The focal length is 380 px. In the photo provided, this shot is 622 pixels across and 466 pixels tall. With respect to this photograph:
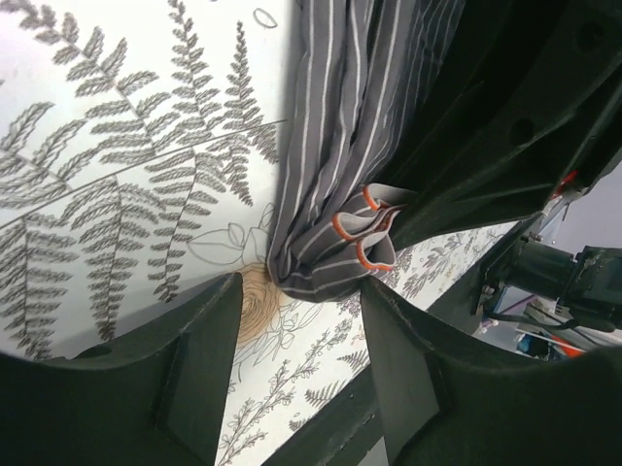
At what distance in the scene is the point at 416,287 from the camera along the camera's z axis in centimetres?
29.5

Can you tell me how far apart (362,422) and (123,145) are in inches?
11.34

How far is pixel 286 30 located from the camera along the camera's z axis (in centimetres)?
13.0

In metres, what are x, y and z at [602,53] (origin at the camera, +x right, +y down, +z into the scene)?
(0.085, -0.052, 0.107)

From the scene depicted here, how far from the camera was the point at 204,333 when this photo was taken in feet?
0.311

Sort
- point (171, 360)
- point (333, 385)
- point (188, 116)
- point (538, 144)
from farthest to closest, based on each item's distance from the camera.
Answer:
point (333, 385) > point (538, 144) > point (188, 116) > point (171, 360)

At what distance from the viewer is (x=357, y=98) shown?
0.476 ft

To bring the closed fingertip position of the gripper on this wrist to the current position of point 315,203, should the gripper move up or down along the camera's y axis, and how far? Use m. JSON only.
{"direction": "up", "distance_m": 0.031}

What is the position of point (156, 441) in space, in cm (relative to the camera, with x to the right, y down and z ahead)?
(-2.7, 3.7, 6.8)

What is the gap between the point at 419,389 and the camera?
7.3 centimetres

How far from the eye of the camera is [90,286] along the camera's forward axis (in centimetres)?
11.1

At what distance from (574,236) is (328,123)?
728 mm

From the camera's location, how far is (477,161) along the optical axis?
14.6 centimetres

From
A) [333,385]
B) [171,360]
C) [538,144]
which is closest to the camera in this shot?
[171,360]

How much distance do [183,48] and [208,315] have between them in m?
0.075

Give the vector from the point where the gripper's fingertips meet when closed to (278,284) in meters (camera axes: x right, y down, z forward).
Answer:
(-0.009, 0.003, 0.014)

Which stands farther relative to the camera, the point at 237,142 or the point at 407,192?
the point at 407,192

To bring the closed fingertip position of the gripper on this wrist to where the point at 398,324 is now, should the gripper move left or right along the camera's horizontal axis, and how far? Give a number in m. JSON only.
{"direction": "right", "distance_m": 0.025}

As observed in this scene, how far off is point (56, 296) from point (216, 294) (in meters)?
0.044

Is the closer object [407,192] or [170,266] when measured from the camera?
[170,266]

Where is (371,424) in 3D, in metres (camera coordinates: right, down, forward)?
(0.059, 0.162, 0.325)

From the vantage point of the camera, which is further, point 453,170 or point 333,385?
point 333,385

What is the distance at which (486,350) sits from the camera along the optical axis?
0.075m

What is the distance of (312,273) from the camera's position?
0.159m

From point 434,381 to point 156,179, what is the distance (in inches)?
3.68

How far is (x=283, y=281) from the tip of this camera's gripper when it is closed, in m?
0.015

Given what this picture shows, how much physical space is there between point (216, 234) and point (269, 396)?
0.343 ft
